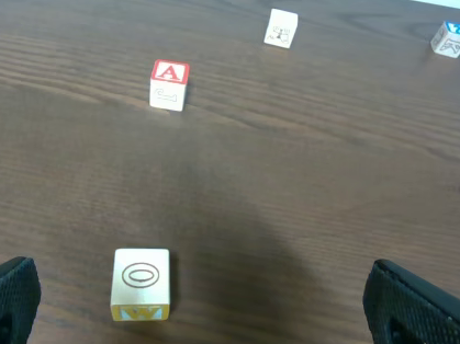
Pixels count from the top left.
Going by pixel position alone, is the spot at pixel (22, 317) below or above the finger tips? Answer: below
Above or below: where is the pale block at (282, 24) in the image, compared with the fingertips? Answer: above
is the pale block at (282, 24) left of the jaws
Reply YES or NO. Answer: NO
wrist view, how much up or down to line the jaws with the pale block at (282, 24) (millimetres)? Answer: 26 mm up
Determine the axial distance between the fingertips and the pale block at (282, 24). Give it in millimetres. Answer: 343 mm
